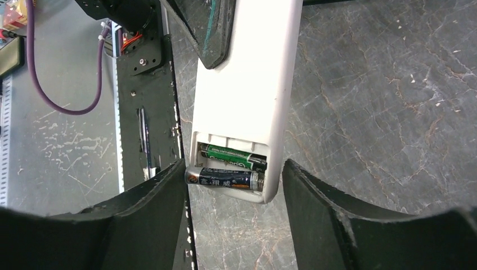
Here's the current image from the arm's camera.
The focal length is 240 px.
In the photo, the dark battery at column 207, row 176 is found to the left of the gripper.
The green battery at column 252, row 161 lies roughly 2.5 cm from the fingertips.
